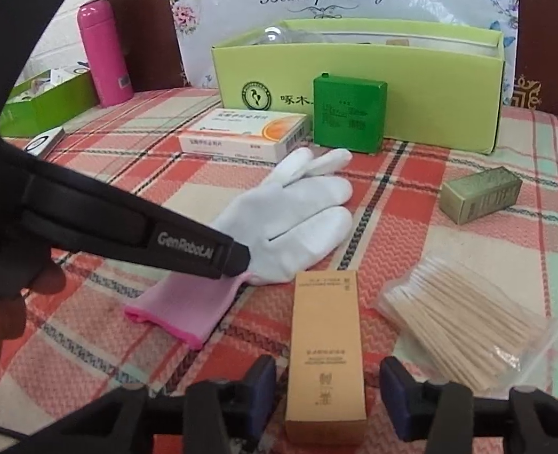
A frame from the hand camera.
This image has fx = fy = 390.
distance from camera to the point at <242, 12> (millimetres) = 498
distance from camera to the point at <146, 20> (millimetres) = 573
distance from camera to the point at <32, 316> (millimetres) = 227
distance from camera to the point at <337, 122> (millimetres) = 327
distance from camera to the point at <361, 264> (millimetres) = 224
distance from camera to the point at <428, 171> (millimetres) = 294
